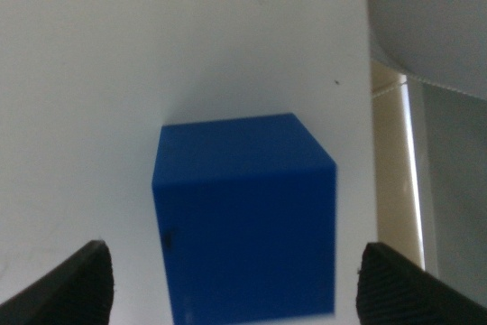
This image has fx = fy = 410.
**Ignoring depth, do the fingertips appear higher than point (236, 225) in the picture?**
no

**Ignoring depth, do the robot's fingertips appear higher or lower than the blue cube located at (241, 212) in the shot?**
lower

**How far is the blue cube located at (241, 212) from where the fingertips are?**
2.0 centimeters

